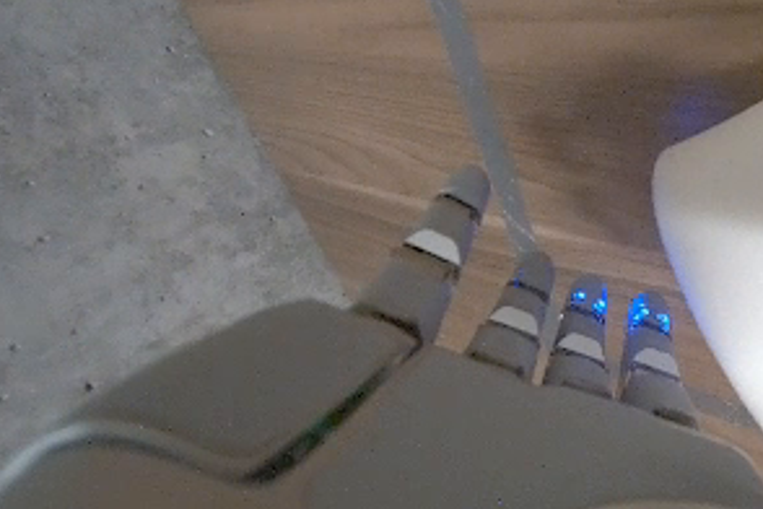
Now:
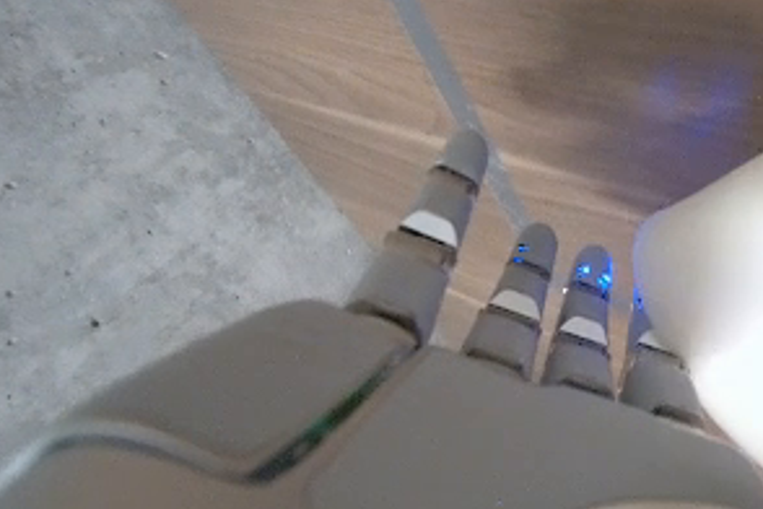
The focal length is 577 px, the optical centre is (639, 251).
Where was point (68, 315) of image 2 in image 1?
[64, 375]
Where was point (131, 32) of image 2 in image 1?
[185, 109]
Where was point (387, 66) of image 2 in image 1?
[437, 143]
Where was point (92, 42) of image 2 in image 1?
[149, 115]
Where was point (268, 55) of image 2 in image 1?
[314, 136]
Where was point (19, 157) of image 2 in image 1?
[58, 212]
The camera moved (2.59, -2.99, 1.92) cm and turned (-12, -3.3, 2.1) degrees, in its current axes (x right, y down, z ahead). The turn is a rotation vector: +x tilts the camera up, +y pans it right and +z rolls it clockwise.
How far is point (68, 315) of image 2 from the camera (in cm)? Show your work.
In image 1: (64, 375)
Lens distortion: small, but non-square pixels can throw off triangulation
Depth ≈ 34.1 cm
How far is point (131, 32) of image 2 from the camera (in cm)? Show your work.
In image 1: (185, 109)
Lens distortion: small, but non-square pixels can throw off triangulation
Depth ≈ 33.1 cm
